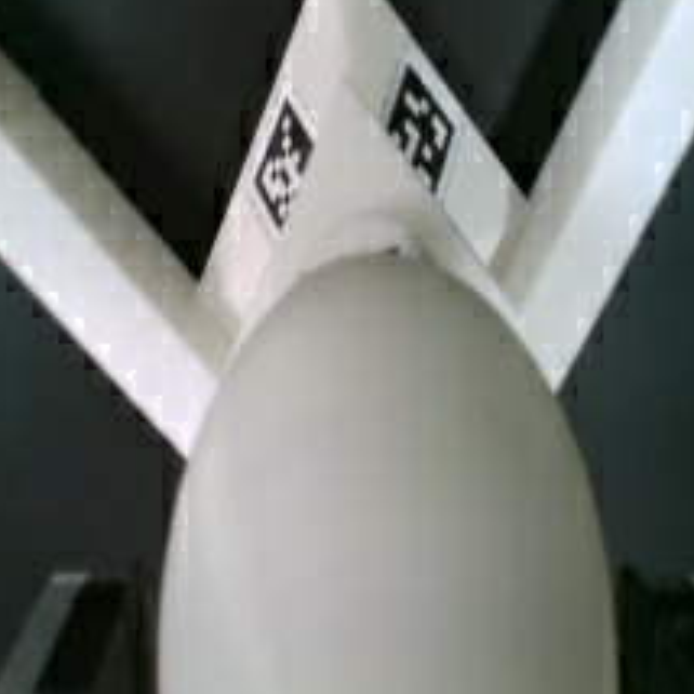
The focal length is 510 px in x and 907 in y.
Query: What distance is pixel (679, 241) from the camera at? Tell me briefly.
Result: Close to 19.1 cm.
Query: Find the distance between pixel (43, 196) and the camera. Tell me briefly.
Result: About 15.5 cm.
Query: Can you tell me which is farther away, pixel (445, 196) or pixel (24, 287)? Tell me briefly.
Result: Pixel (24, 287).
Query: Depth reading at pixel (196, 316)? Tell me briefly.
Result: The depth is 17.8 cm.
Query: Next, the distance between pixel (679, 241) and pixel (24, 287). Tell me briefly.
Result: About 24.4 cm.
Query: Could you estimate how far pixel (309, 111) is from the camera? Tell me briefly.
Result: Estimated at 16.3 cm.
Query: Estimate, in the real 3D scene, the distance from pixel (604, 231) to pixel (43, 196). Tell me briefly.
Result: ~17.1 cm
